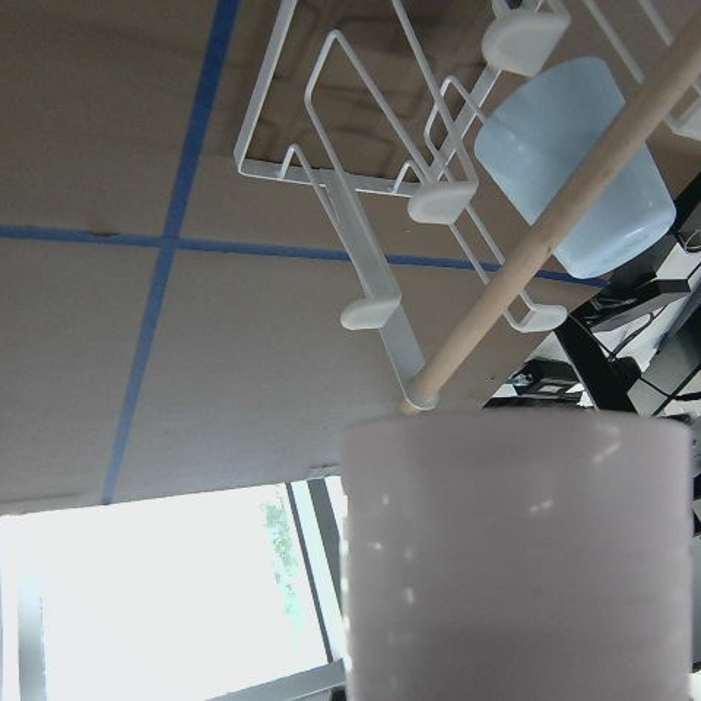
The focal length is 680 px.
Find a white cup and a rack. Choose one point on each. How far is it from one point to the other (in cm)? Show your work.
White cup: pixel (517, 570), depth ≈ 9.8 cm
Rack: pixel (522, 37), depth ≈ 20.2 cm
Gap across the image ≈ 12.6 cm
Depth gap = 20.2 − 9.8 = 10.4 cm
Straight-line distance = √(gap across the image² + depth gap²) = √(12.6² + 10.4²) = 16.3 cm
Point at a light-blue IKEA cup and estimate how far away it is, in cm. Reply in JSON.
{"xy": [530, 145], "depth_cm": 30.5}
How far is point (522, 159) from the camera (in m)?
0.311
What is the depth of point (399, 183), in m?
0.441
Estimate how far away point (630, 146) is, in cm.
23.4
